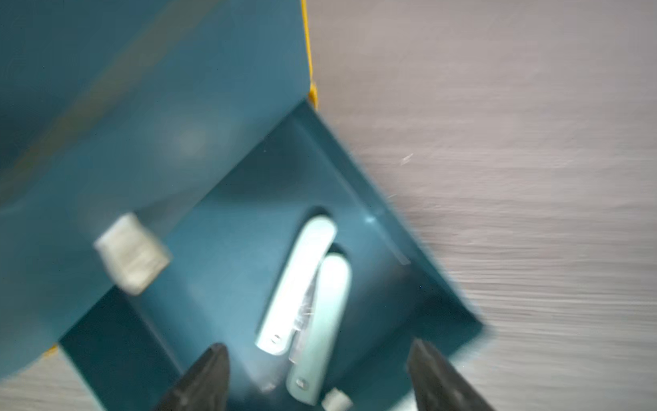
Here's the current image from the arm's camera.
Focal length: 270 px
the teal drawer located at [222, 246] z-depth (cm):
20
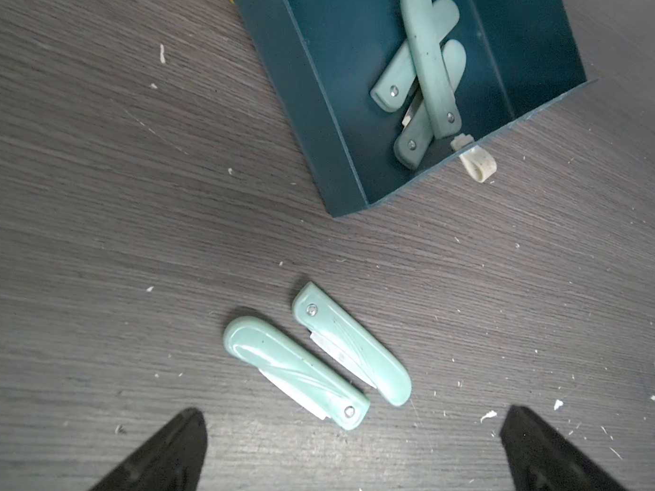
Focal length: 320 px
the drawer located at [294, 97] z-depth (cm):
17
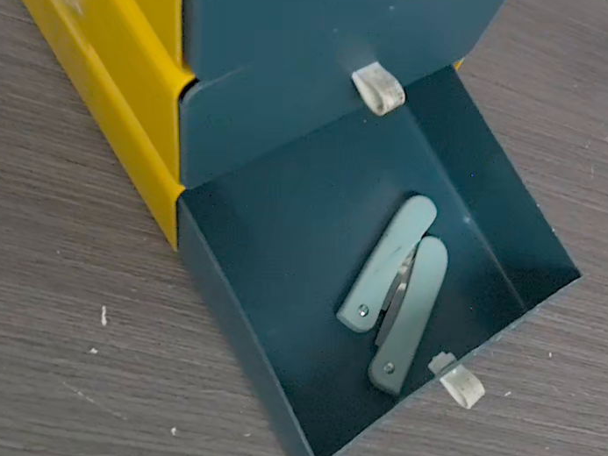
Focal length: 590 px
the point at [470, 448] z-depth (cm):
33
